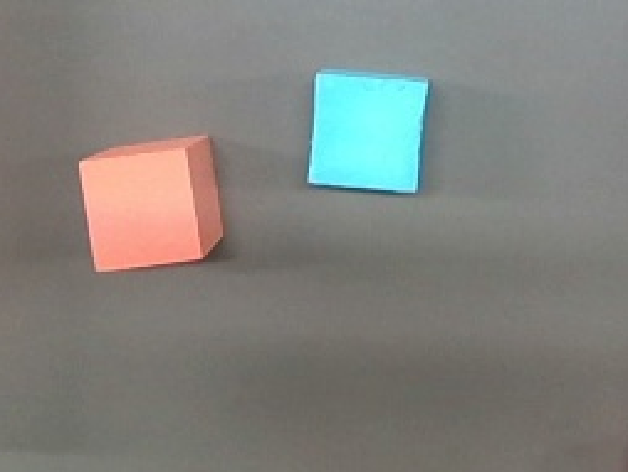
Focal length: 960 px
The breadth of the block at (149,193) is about 69 millimeters.
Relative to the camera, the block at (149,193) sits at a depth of 512 millimeters.
